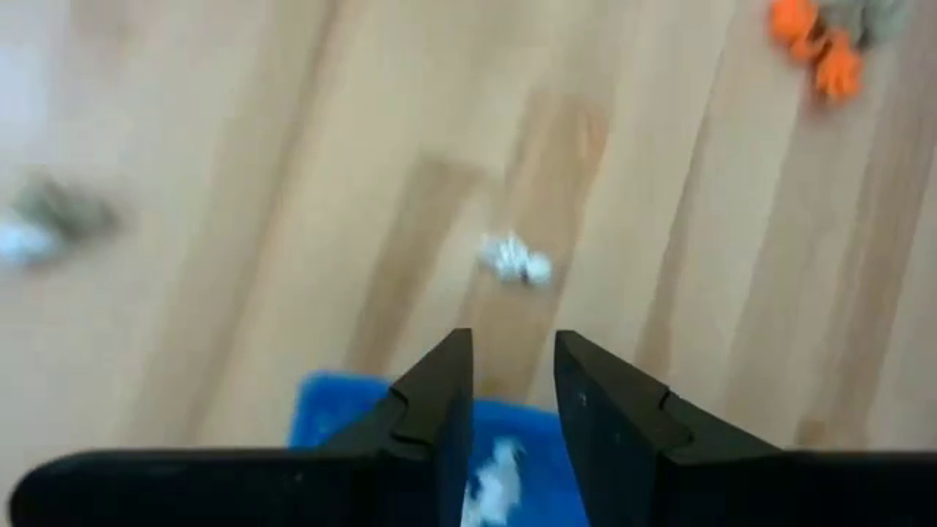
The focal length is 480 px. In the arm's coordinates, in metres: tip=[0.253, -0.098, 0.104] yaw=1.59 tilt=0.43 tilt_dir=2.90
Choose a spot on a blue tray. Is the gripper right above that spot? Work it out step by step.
Blue tray: pixel (340, 397)
Going straight down, the gripper lands at: (467, 324)
Gap right in the picture ≈ -0.049 m
Gap up in the picture ≈ -0.022 m
Picture right, in the arm's axes = (cos(yaw), sin(yaw)) = (cos(1.59), sin(1.59)) = (-0.019, 1.000)
Picture up, in the arm's axes = (-sin(yaw), cos(yaw)) = (-1.000, -0.019)
Move = gap right × picture right + gap up × picture up = -0.049 × (-0.019, 1.000) + (-0.022) × (-1.000, -0.019) = (0.023, -0.049) m
New position = tip + move = (0.253, -0.098) + (0.023, -0.049) = (0.276, -0.147) m
Length of the move = √(0.023² + (-0.049)²) = 0.054 m
Lined up (within 0.02 m)? 0.054 ≥ 0.02, so no
